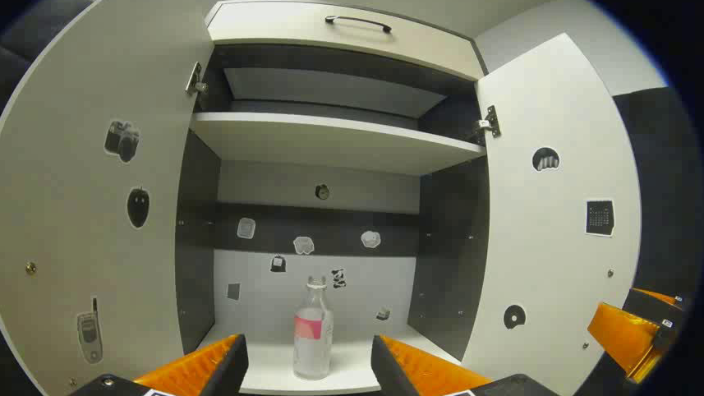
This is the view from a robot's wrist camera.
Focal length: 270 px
(1) i need the depth for point (364,62)
Solution: It's 0.404 m away.
(2) Order point (139,154) and point (266,234) by distance to the camera: which is closest?
Solution: Pretty sure it's point (139,154).
(3) How far does point (499,307) lie from the point of view of this shot?
Solution: Approximately 0.324 m.
(4) Please tell me the depth of point (112,97) as seen from the camera.
Solution: Somewhere near 0.119 m.
(5) How far from the camera would you say point (310,135) is?
Solution: Estimated at 0.403 m.
(6) So how far away from us is point (245,240) in this picture?
Solution: Maybe 0.525 m.
(7) Calculate the distance from point (139,154) to point (112,97).
Solution: Around 0.073 m, point to point.
(8) distance point (266,234) and point (499,307)
Solution: 0.478 m
